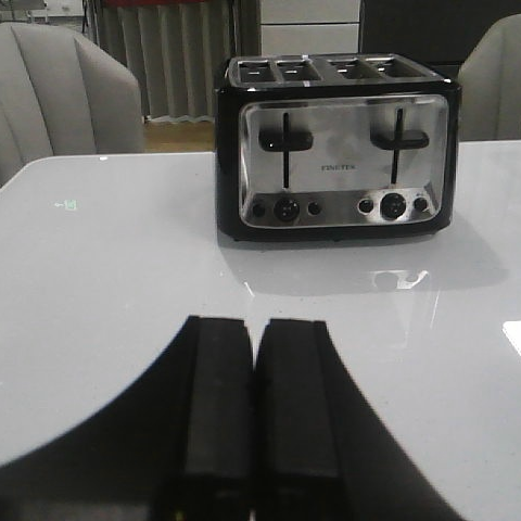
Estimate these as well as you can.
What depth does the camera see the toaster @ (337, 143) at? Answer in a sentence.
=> The range from the camera to the toaster @ (337, 143) is 548mm.
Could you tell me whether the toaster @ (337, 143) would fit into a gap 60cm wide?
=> yep
